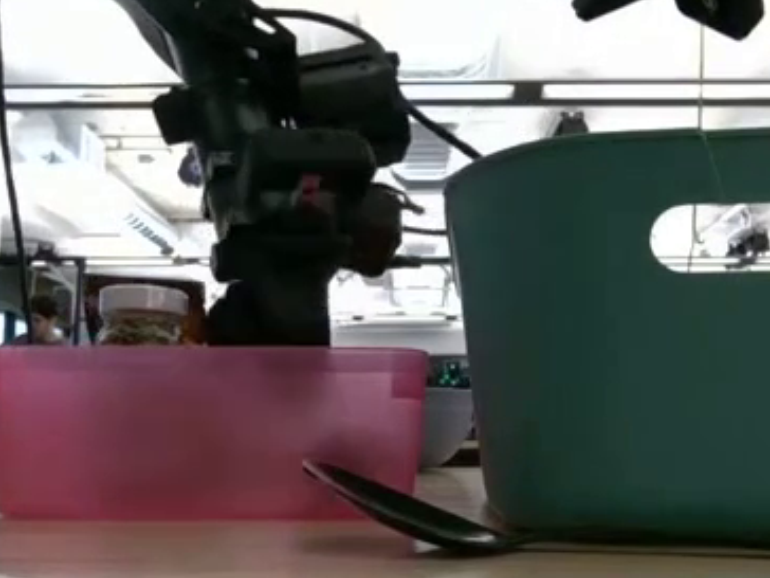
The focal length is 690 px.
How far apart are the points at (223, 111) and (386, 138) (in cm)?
10.0
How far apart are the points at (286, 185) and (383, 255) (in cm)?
9.7
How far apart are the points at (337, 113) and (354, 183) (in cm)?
9.6
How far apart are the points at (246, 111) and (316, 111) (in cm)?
4.1
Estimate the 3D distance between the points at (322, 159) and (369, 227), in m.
0.09
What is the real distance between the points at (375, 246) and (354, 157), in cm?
10.1
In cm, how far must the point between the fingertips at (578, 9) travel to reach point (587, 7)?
0.7
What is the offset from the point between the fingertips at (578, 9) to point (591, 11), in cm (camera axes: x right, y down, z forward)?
0.7, 0.3, -0.3
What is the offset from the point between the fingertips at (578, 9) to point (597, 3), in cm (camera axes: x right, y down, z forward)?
1.0, -0.2, -0.3
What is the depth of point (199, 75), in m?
0.43
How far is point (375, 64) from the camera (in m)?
0.43
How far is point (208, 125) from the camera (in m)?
0.41
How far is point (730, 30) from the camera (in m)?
0.45
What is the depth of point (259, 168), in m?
0.31
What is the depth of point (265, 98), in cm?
42.1
